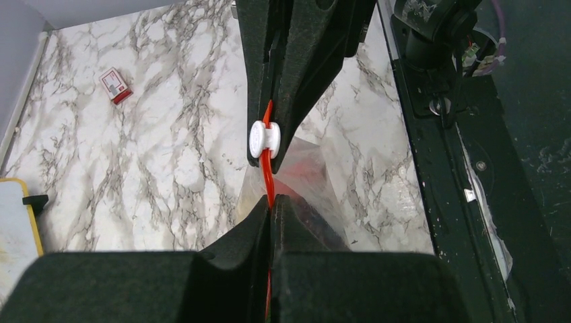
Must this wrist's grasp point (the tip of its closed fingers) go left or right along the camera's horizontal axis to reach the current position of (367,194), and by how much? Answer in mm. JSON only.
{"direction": "right", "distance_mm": 114}

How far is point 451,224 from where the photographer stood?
1.170ft

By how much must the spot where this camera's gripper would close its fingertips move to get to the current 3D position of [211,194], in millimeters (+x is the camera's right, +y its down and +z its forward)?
(-107, 26, 284)

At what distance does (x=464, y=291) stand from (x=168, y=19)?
688 millimetres

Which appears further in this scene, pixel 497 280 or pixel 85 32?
pixel 85 32

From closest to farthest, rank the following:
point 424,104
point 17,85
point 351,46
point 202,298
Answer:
point 202,298 < point 351,46 < point 424,104 < point 17,85

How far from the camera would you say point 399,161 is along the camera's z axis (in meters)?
0.397

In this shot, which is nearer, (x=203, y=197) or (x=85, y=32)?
(x=203, y=197)

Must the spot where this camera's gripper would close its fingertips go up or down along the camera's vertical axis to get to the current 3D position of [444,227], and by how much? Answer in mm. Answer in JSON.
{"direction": "down", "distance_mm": 59}

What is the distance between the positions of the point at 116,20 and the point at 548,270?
2.792ft

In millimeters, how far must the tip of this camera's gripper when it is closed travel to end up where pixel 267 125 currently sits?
40

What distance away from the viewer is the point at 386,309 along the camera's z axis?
30 millimetres

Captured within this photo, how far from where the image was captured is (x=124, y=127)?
514 mm

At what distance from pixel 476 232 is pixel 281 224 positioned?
342 millimetres

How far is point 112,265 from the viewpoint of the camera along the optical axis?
33 millimetres

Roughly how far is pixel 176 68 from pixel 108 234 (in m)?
0.311

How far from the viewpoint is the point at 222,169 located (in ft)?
1.460

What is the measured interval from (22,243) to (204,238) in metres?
0.269

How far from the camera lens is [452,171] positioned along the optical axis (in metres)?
0.380

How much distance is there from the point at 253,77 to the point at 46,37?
79.7 centimetres

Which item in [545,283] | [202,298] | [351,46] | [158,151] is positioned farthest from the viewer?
[158,151]

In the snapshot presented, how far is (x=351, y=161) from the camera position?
41.1 centimetres

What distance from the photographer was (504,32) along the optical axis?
433 millimetres

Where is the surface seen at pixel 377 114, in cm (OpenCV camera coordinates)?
(13.1, -7.4, 43.0)

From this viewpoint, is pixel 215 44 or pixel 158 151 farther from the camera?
pixel 215 44

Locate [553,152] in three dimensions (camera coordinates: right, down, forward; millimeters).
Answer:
(333, -16, 362)

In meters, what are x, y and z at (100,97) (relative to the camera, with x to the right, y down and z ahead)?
(-0.359, -0.129, 0.553)
